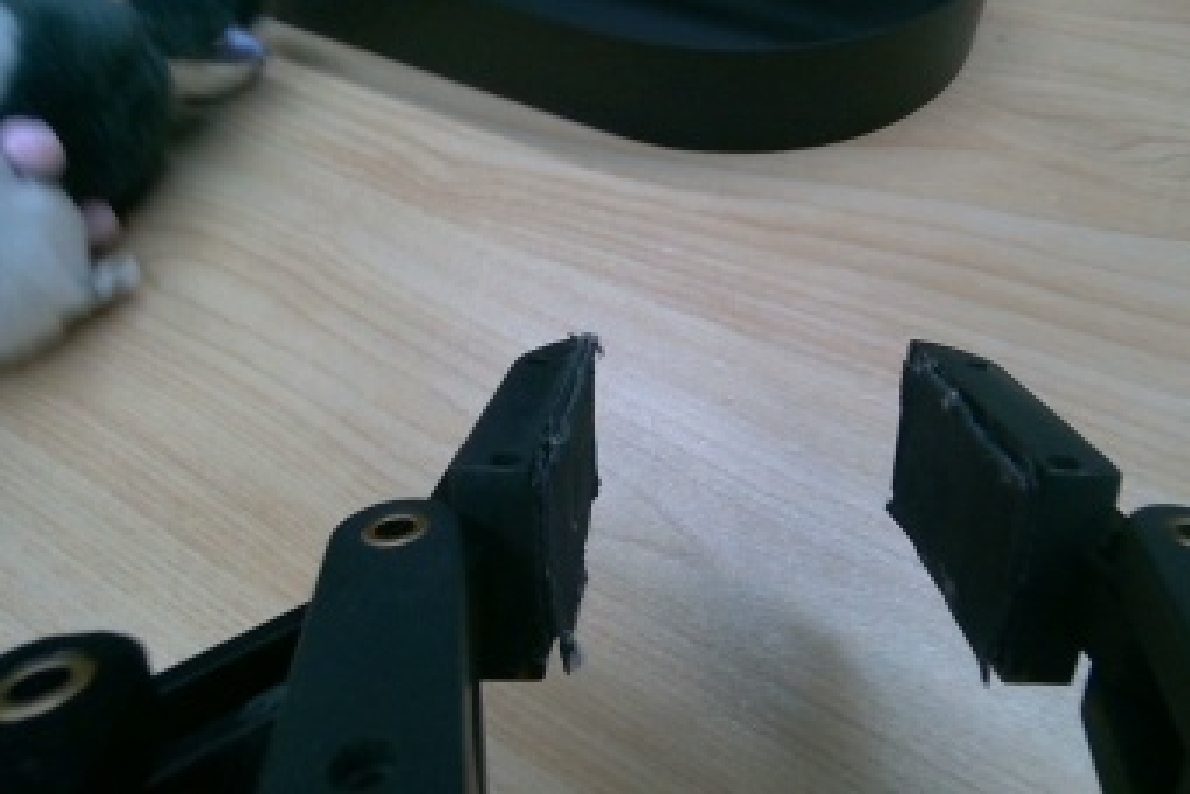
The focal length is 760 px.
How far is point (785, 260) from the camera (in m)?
0.177
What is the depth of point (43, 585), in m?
0.133
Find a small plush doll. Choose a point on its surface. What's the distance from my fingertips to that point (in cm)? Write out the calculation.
Where the fingertips would meet: at (744, 432), depth ≈ 11.2 cm
Small plush doll: at (29, 278), depth ≈ 15.8 cm
Forward = object depth - fingertip depth = 15.8 - 11.2 = 4.6 cm
Right of the fingertips ≈ -14.6 cm
Down from the fingertips ≈ -2.9 cm
Distance = sqrt(forward^2 + right^2 + down^2) = sqrt(4.6^2 + (-14.6)^2 + (-2.9)^2) = 15.6 cm
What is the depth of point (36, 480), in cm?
14.6
